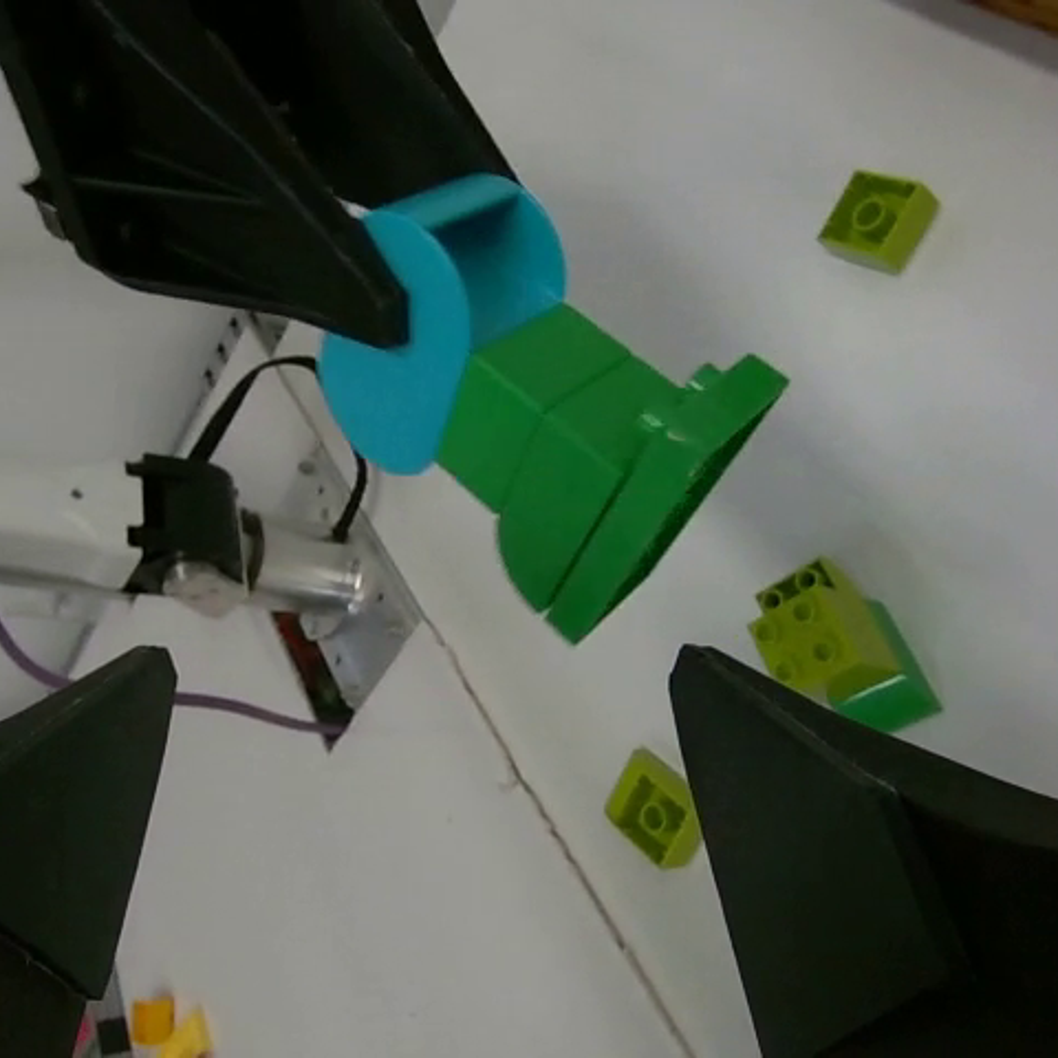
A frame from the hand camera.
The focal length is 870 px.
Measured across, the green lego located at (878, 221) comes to thirty-six millimetres.
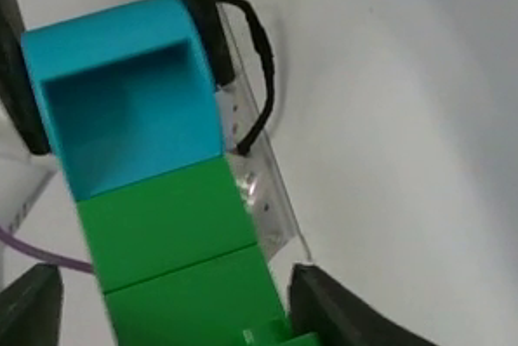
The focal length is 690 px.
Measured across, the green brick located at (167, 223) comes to eighteen millimetres.
